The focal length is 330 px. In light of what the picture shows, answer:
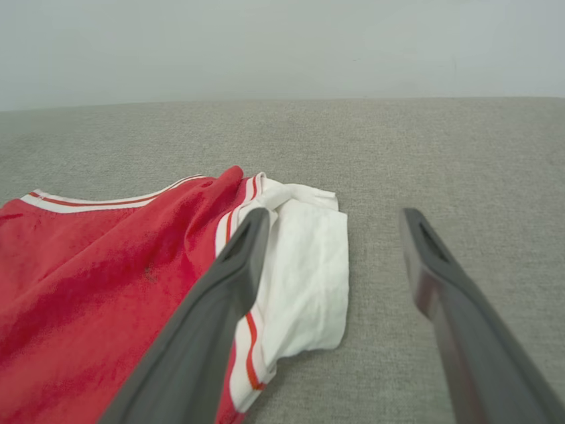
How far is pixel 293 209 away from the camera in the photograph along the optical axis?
0.723 ft

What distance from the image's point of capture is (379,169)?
26.6cm

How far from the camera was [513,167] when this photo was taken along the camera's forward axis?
0.814ft

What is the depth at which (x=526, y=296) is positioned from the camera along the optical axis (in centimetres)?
17.4

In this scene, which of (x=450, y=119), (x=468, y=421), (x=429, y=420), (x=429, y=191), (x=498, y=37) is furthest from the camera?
(x=498, y=37)

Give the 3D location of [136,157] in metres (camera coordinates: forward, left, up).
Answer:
(0.331, 0.138, 0.053)

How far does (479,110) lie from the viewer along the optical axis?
325mm

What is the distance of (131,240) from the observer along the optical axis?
0.222 m

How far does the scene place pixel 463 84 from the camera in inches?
19.21

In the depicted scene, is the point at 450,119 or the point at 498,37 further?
the point at 498,37

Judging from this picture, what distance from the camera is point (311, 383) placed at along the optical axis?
0.167 m

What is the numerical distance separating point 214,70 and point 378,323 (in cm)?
52.2

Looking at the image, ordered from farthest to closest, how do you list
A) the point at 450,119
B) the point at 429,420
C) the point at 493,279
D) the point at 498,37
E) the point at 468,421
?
1. the point at 498,37
2. the point at 450,119
3. the point at 493,279
4. the point at 429,420
5. the point at 468,421

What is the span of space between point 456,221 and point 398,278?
65mm

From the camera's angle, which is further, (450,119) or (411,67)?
(411,67)

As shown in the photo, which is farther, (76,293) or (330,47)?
(330,47)

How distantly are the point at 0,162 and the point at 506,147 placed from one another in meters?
0.501

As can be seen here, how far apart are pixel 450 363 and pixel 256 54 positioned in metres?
0.553

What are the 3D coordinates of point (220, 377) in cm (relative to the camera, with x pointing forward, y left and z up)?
(7.2, 1.3, -3.5)

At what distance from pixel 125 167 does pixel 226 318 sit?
11.24 inches

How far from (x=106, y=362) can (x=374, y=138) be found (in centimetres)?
26.0

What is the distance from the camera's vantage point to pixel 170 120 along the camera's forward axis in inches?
15.35

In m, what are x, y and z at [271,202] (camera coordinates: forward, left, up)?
(0.226, 0.008, 0.007)
